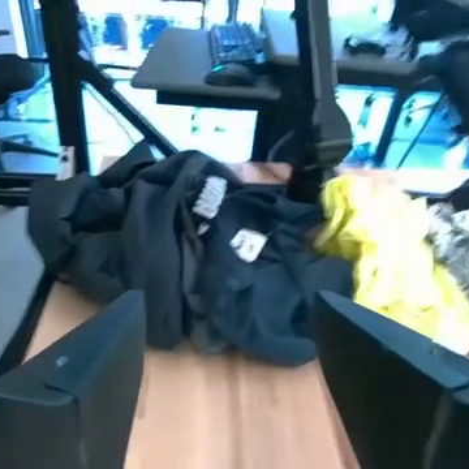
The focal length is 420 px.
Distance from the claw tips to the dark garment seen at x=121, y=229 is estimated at 40.4 cm.
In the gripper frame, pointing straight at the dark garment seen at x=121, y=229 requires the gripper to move down.
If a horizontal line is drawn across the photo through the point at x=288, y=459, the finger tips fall above it.
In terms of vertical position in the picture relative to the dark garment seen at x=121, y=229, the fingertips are further down.
